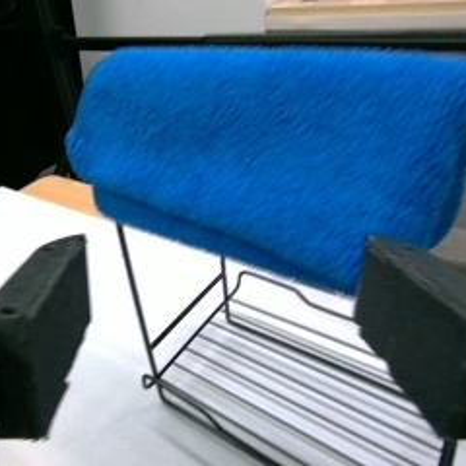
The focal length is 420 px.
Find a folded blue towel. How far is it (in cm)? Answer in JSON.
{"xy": [278, 146], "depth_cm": 14.4}
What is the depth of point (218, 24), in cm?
142.8
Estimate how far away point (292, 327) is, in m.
0.40
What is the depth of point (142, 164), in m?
0.17
